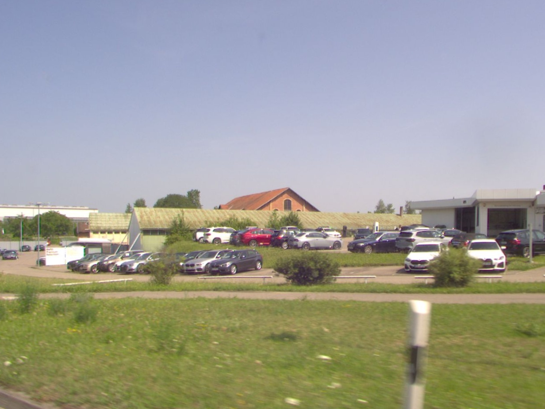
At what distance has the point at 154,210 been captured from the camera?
66937 mm

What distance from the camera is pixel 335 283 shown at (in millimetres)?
16157

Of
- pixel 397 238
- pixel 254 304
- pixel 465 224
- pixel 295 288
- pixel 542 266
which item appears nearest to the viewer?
pixel 254 304

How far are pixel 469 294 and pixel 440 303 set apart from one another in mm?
2576

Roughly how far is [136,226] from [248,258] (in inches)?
1661

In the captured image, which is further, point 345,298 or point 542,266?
point 542,266

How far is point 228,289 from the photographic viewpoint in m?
15.3

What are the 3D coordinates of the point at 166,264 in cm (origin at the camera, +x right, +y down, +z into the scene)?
(-384, 213, 1600)

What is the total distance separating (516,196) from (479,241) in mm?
27385

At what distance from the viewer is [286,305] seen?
433 inches

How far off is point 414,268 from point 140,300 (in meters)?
14.6

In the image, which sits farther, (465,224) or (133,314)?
(465,224)

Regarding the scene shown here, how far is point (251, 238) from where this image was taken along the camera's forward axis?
36877mm

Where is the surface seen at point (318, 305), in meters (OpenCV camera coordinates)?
(1.17, 2.47, 10.85)

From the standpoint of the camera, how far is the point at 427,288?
13862 mm

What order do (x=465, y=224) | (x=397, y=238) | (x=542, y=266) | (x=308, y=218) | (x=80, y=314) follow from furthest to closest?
1. (x=308, y=218)
2. (x=465, y=224)
3. (x=397, y=238)
4. (x=542, y=266)
5. (x=80, y=314)

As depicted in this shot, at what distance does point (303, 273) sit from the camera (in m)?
16.2

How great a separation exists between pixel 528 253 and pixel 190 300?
2152 centimetres

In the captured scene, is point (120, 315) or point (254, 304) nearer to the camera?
point (120, 315)

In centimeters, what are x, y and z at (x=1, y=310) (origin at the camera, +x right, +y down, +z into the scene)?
(-455, 173, 753)

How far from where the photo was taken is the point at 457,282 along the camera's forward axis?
1421 cm

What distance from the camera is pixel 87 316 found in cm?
773

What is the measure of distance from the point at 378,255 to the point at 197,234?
20.6m
